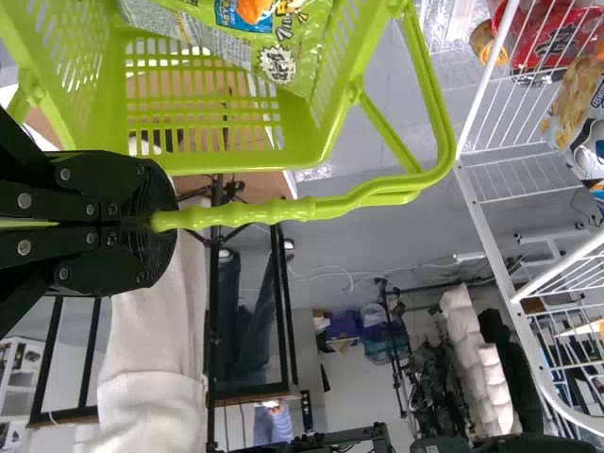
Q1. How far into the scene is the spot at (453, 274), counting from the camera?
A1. I'd say 119.8 in.

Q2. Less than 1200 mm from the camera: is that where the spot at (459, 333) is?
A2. nope

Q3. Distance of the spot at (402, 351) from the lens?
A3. It's roughly 122.9 in from the lens.

